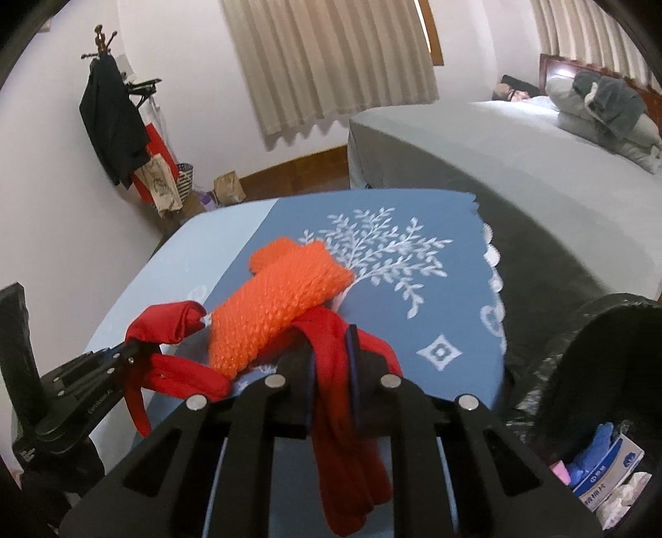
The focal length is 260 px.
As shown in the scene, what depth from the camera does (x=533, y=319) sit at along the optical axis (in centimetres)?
40.6

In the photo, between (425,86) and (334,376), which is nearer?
(334,376)

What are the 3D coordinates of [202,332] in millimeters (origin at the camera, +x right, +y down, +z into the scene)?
(-143, 68, 247)

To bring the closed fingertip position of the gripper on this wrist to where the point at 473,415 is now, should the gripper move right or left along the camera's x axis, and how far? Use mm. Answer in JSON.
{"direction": "right", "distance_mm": 41}

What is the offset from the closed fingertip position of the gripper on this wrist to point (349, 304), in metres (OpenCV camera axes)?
(0.014, -0.006, 0.103)

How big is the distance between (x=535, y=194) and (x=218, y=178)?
7.024 ft

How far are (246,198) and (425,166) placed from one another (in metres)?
1.663

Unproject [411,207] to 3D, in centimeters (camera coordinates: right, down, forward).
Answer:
(10.9, -8.8, 33.0)

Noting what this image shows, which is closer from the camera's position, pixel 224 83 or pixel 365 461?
pixel 365 461

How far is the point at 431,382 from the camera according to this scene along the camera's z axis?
0.522 ft

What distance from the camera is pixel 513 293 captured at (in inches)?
18.32

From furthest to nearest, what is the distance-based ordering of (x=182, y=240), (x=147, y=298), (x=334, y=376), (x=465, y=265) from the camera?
(x=182, y=240), (x=147, y=298), (x=465, y=265), (x=334, y=376)

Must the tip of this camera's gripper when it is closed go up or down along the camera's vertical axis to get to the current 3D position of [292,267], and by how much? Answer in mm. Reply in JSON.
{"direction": "up", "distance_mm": 39}

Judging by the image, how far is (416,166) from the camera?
0.801 metres

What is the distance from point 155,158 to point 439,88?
2.313 meters

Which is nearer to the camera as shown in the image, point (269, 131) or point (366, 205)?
point (366, 205)

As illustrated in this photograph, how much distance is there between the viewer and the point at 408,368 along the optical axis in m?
0.172

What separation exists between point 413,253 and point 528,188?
38.9cm

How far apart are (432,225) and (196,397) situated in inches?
11.71

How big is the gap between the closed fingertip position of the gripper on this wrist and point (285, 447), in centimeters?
9.7

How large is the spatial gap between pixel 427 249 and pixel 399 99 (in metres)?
2.080

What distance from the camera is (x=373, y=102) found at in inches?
67.19

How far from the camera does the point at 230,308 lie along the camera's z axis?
195 millimetres

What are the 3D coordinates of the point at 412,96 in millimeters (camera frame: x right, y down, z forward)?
(670, -1470, 1678)

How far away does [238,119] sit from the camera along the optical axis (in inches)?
64.92

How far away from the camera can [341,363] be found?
0.322ft

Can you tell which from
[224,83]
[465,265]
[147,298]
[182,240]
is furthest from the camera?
[224,83]
